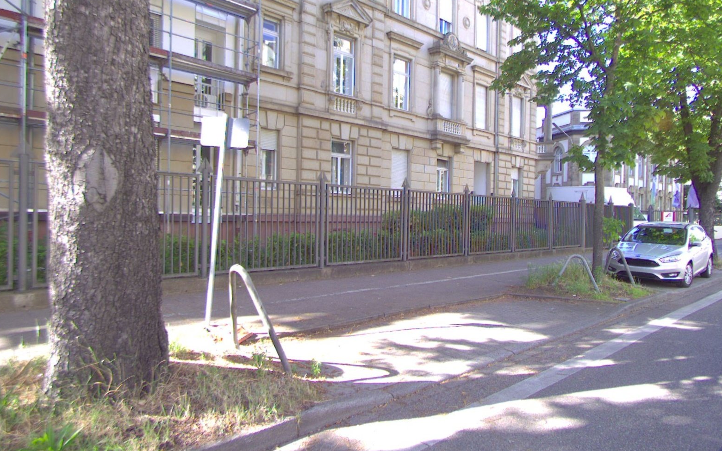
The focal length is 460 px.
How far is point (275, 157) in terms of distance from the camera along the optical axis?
16.0 metres

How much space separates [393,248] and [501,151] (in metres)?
15.4

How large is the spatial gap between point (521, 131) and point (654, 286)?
17.5 metres

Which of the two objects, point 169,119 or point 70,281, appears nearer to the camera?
point 70,281

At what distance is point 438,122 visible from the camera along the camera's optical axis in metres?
20.6

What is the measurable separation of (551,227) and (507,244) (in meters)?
2.48

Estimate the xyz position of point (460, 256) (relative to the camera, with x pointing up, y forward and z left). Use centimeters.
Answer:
(-82, 1271, -278)

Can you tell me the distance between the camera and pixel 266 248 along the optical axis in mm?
9765

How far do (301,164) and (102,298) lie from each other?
983cm

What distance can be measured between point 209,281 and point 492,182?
19.0 meters

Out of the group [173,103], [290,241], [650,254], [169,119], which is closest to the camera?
[290,241]

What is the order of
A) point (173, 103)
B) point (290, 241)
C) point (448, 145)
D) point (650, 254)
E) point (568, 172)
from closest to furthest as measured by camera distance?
point (290, 241) → point (650, 254) → point (173, 103) → point (448, 145) → point (568, 172)

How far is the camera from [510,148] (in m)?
24.6

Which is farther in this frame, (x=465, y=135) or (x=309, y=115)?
(x=465, y=135)

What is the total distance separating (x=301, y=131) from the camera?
52.8 feet

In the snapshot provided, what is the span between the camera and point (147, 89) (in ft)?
10.8

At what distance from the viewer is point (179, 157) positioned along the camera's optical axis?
1347cm

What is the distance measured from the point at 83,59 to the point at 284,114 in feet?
43.2

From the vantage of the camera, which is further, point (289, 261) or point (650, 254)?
point (650, 254)

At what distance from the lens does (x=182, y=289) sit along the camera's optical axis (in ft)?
25.5

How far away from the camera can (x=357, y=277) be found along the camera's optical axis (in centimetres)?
978

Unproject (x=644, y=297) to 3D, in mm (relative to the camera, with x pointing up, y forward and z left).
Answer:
(-1296, 8440, -5270)

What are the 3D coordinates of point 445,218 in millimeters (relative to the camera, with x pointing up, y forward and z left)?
(216, 13666, -2535)
